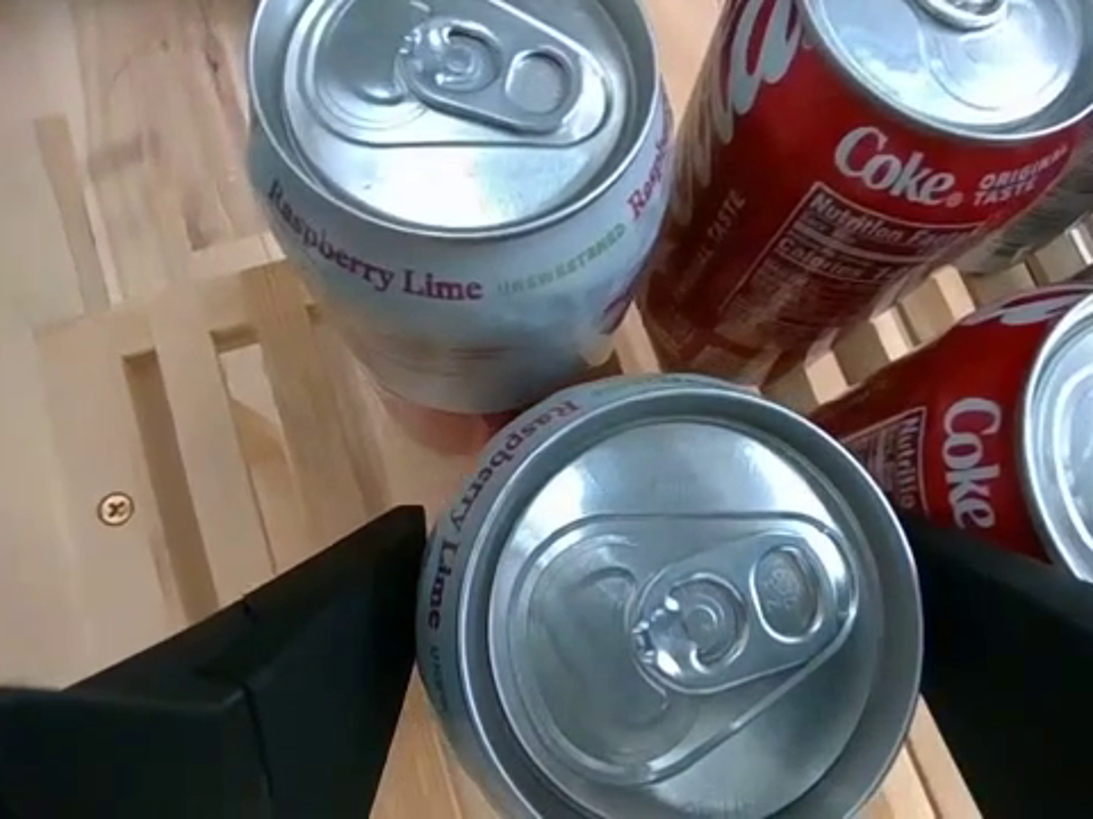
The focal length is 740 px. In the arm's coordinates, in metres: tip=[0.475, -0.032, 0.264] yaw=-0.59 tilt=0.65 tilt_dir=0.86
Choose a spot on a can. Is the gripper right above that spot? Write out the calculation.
Can: at (670, 597)
Where the gripper would land: (673, 532)
Error right in the image ≈ -0.005 m
Error up in the image ≈ -0.009 m
Image right, in the arm's axes = (cos(yaw), sin(yaw)) = (cos(-0.59), sin(-0.59)) = (0.831, -0.556)
Image up, in the arm's axes = (-sin(yaw), cos(yaw)) = (0.556, 0.831)
Move = error right × image right + error up × image up = -0.005 × (0.831, -0.556) + (-0.009) × (0.556, 0.831) = (-0.009, -0.005) m
Target = tip + move = (0.475, -0.032) + (-0.009, -0.005) = (0.466, -0.037) m
Distance to move = √((-0.009)² + (-0.005)²) = 0.010 m
Lined up (within 0.02 m)? 0.010 < 0.02, so yes
